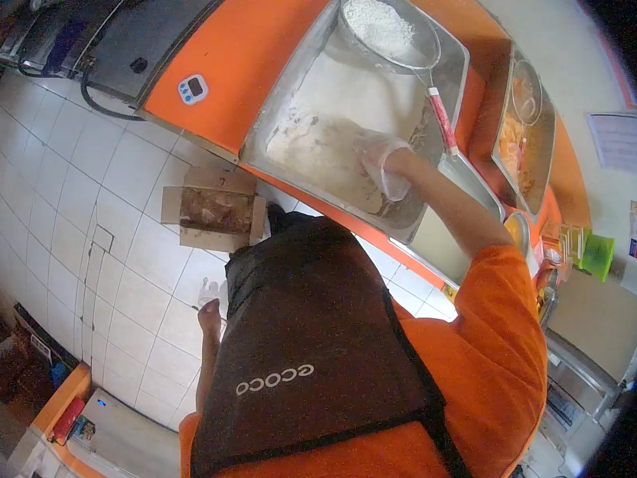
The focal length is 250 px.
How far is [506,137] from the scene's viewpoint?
0.614m

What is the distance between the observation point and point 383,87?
0.478 metres

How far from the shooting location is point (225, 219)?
3.694ft

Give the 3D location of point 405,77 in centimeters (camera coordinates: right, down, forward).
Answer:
(22.3, -38.1, 46.8)

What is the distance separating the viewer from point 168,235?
4.156ft

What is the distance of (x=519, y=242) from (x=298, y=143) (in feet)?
2.941

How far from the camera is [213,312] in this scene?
24.79 inches

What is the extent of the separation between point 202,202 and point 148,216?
49.3cm

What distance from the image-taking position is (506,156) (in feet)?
1.898

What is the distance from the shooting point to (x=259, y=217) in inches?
42.50

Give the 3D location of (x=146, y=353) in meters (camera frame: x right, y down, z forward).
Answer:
(-1.262, 0.879, 1.357)

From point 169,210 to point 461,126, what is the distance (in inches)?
48.67

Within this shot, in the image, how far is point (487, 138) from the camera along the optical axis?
605 mm

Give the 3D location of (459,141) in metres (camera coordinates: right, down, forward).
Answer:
(0.405, -0.266, 0.567)

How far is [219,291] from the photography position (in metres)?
0.754
